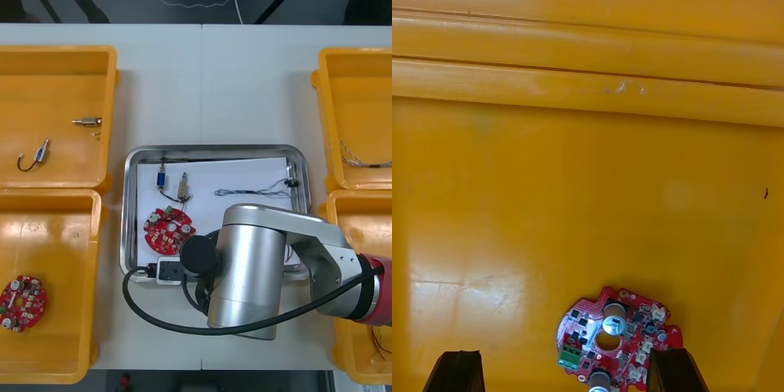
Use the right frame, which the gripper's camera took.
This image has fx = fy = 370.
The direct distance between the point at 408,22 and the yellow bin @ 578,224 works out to 0.154 metres.
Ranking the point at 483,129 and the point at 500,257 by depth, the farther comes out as the point at 500,257.
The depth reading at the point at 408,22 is 0.138 metres.
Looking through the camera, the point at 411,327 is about 0.274 metres away.
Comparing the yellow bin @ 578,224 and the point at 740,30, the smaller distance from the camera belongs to the point at 740,30.
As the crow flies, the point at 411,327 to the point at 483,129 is 0.166 metres.
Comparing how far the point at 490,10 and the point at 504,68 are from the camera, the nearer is the point at 504,68.
